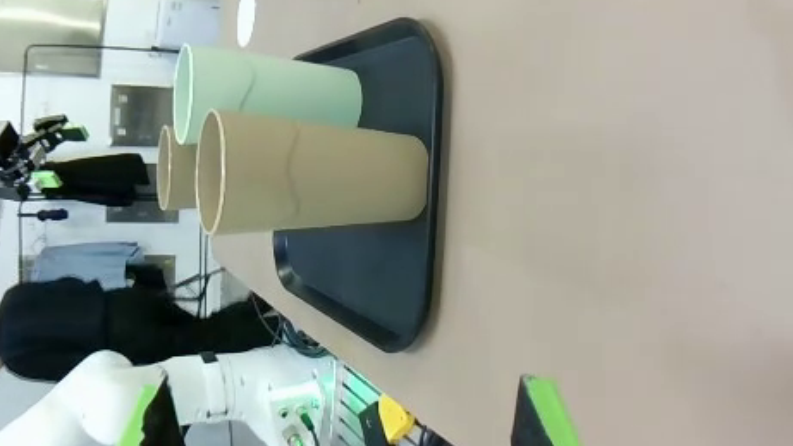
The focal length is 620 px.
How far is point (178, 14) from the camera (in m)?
4.047
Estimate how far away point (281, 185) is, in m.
0.396
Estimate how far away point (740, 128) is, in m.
0.228
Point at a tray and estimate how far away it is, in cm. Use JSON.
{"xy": [367, 274], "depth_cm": 54.4}
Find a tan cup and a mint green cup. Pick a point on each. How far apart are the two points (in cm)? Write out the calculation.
Tan cup: pixel (270, 171), depth ≈ 39.1 cm
Mint green cup: pixel (217, 80), depth ≈ 48.5 cm
Offset in the image plane ≈ 9.9 cm
Depth offset = 48.5 − 39.1 = 9.4 cm
Total distance = √(offset in the image plane² + depth offset²) = √(9.9² + 9.4²) = 13.7 cm
